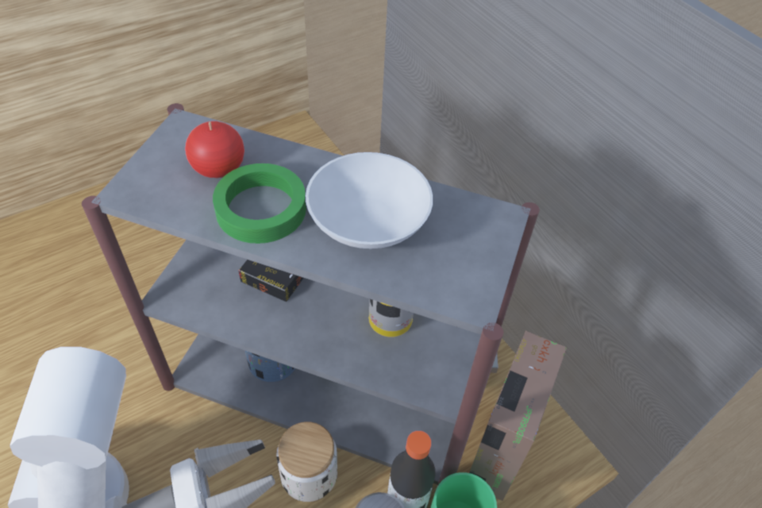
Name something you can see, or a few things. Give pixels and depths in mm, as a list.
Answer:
- bottle (413, 472): 863 mm
- box (517, 413): 871 mm

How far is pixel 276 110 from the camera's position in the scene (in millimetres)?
1534

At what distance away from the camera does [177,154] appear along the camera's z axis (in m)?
0.832

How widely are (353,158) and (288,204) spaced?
9.4cm

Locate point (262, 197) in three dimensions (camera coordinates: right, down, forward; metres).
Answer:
(-0.140, -0.067, 0.792)

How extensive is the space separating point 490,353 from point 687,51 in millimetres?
531

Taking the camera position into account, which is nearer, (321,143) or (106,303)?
(106,303)

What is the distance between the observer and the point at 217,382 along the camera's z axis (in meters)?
1.111

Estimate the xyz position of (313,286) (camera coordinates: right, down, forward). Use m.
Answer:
(-0.099, 0.047, 0.978)

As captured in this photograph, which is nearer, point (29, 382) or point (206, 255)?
point (206, 255)

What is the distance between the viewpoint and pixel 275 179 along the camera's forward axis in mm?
791

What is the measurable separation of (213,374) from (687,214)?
31.49 inches

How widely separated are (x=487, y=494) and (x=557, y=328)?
0.607 meters

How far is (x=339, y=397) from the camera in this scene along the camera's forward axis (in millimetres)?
1103

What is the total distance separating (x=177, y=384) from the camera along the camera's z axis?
110.6 cm

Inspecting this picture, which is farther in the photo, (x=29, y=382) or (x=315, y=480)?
(x=29, y=382)

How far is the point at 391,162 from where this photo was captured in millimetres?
790

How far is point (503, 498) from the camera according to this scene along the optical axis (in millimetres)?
1008
